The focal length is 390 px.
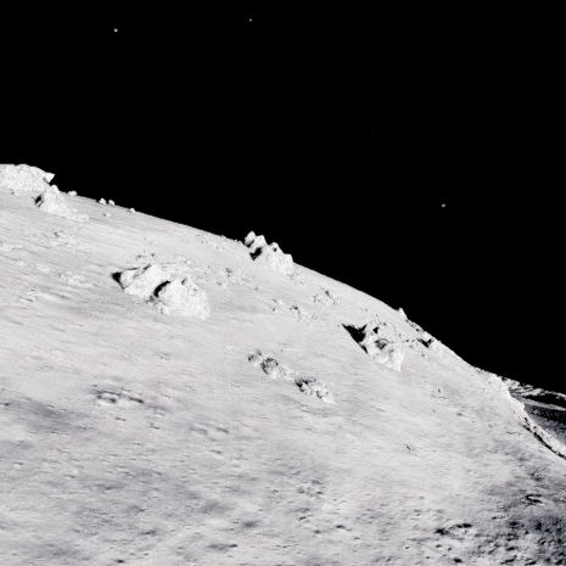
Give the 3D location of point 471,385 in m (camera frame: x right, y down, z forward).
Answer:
(28.66, 15.48, 56.89)

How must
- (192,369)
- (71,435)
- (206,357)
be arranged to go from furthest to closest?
(206,357) → (192,369) → (71,435)

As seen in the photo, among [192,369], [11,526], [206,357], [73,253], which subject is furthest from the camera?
[73,253]

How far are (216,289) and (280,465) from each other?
969 inches

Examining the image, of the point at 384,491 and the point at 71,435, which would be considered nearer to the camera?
the point at 71,435

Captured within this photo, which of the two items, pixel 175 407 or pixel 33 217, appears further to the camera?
pixel 33 217

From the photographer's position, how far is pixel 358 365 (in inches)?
1503

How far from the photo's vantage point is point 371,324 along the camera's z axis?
58826 millimetres

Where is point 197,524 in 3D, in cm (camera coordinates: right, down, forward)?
(-261, 765, 1308)

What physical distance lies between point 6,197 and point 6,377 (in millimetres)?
34532

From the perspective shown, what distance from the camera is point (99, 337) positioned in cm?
2282

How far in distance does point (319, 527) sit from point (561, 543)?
14.6m

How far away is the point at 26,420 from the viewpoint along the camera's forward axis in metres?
14.7

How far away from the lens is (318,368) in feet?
108

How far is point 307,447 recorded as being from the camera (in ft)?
67.9

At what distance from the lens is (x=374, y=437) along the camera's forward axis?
25.3 meters

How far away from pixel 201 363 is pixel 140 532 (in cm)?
1323

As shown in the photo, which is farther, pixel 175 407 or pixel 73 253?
pixel 73 253

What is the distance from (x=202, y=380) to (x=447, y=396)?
103ft

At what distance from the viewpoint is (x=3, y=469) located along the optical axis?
12.3m

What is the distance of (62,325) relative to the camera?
74.0 feet

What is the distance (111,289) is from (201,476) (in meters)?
19.1

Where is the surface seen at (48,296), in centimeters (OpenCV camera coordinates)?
(-1412, 78, 2540)
